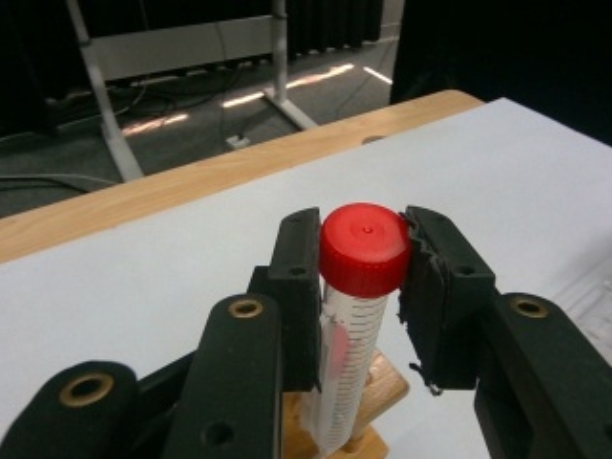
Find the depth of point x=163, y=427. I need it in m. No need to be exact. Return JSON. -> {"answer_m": 0.06}
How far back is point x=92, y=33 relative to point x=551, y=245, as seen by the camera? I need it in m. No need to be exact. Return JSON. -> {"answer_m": 1.35}
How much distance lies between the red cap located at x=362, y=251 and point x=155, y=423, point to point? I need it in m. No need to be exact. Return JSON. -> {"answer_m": 0.04}
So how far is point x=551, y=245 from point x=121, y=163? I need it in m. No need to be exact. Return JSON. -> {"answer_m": 1.50}
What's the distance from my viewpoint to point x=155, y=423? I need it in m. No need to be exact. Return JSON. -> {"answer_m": 0.06}
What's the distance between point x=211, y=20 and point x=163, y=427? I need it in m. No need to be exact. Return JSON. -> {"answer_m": 2.25}
